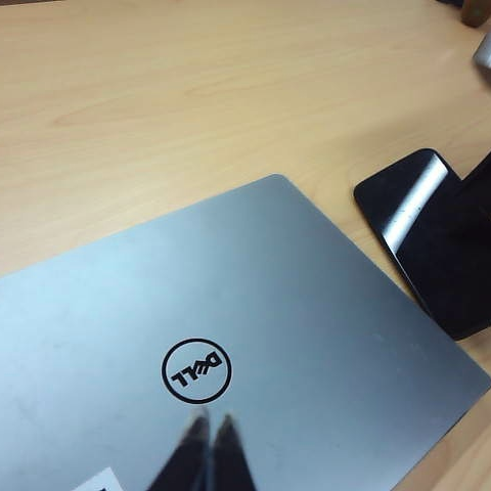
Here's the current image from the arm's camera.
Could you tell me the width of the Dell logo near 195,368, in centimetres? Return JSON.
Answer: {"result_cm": 3.9}
